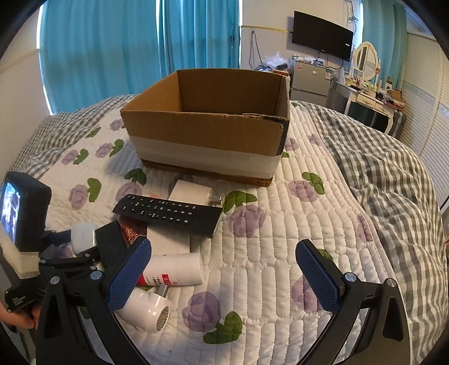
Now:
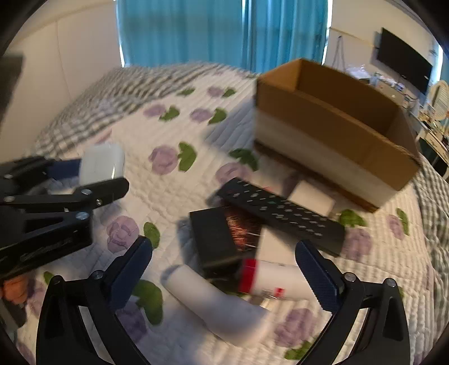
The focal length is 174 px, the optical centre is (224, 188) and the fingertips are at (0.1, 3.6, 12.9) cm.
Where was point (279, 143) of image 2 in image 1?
[154, 155]
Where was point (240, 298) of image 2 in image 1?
[144, 290]
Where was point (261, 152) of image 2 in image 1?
[149, 167]
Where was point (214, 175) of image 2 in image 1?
[115, 198]
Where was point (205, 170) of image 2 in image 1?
[108, 195]
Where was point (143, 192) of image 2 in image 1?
[70, 226]
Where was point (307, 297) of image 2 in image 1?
[199, 280]
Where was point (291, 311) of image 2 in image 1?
[192, 295]
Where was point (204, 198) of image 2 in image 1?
[109, 218]
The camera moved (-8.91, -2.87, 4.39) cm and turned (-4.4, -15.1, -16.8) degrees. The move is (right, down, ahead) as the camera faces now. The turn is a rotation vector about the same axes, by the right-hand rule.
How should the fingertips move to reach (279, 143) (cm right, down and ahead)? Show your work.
In image 1: (154, 155)
Lens distortion: too large to triangulate
Depth by eye ≈ 20.7 cm
Right of the camera ≈ 7.0 cm
Down from the camera ≈ -5.7 cm
From the fingertips = (right, down, depth) − fingertips = (7.0, -5.7, 20.7) − (0.1, 3.6, 12.9) = (6.9, -9.3, 7.8) cm
Would the fingertips close on that exact spot? no
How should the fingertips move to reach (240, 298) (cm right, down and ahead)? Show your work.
In image 1: (144, 290)
Lens distortion: too large to triangulate
Depth by eye ≈ 13.3 cm
Right of the camera ≈ 1.5 cm
Down from the camera ≈ 9.9 cm
From the fingertips = (right, down, depth) − fingertips = (1.5, 9.9, 13.3) − (0.1, 3.6, 12.9) = (1.4, 6.3, 0.4) cm
Would the fingertips close on that exact spot? no
